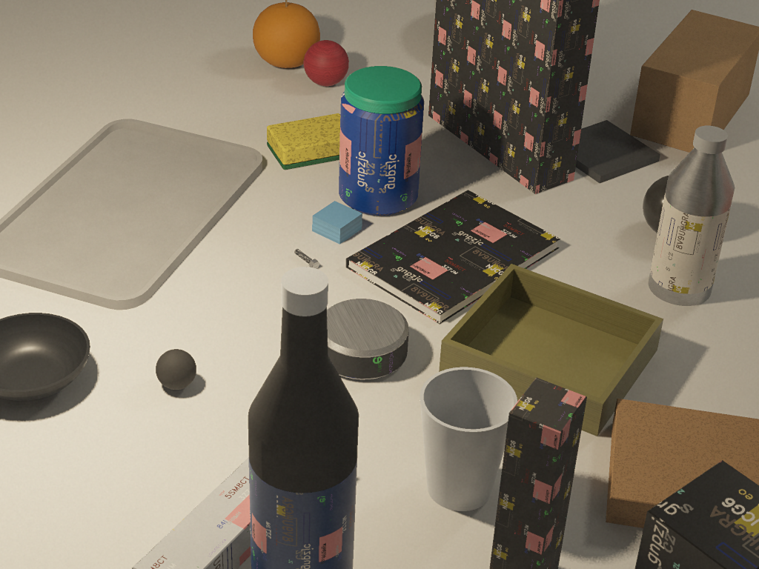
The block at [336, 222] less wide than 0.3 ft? Yes
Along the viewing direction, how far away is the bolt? 4.6 ft
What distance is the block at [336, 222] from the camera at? 4.7 ft
